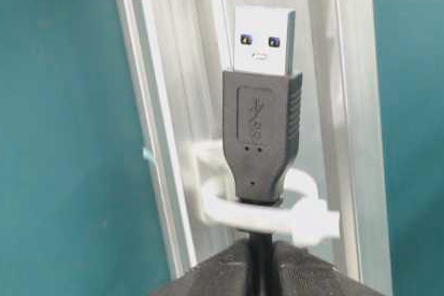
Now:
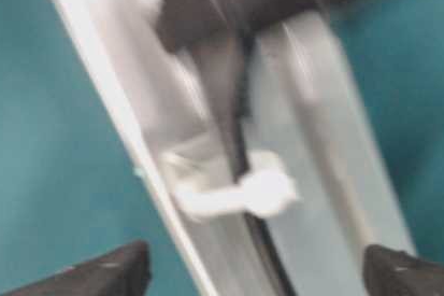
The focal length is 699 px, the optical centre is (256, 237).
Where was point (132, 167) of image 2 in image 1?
[143, 148]
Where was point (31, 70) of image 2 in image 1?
[72, 22]
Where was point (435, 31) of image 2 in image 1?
out of view
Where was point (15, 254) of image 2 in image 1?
out of view
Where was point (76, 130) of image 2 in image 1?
[101, 98]
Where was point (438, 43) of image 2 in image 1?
out of view
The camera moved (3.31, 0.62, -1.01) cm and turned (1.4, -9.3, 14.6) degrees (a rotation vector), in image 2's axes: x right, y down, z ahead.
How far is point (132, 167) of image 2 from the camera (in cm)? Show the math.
Match in image 1: (143, 148)
Lens distortion: small
With the camera's turn undone = (143, 148) rotated by (-1.4, 9.3, -14.6) degrees = (240, 183)
Disparity in x = 240 − 132 = 108 px
Pixels from centre = 240 − 256 = -16 px
Depth = (focal length × move right − pixels from centre × move ahead) / disparity = (699 × 3.31 − (-16) × (-1.01)) / 108 = (2313.69 − 16.16) / 108 = 2297.53 / 108 = 21.3 cm
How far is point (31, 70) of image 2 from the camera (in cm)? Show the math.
Match in image 1: (72, 22)
Lens distortion: small
With the camera's turn undone = (72, 22) rotated by (-1.4, 9.3, -14.6) degrees = (145, 84)
Disparity in x = 145 − 31 = 114 px
Pixels from centre = 145 − 256 = -111 px
Depth = (focal length × move right − pixels from centre × move ahead) / disparity = (699 × 3.31 − (-111) × (-1.01)) / 114 = (2313.69 − 112.11) / 114 = 2201.58 / 114 = 19.3 cm
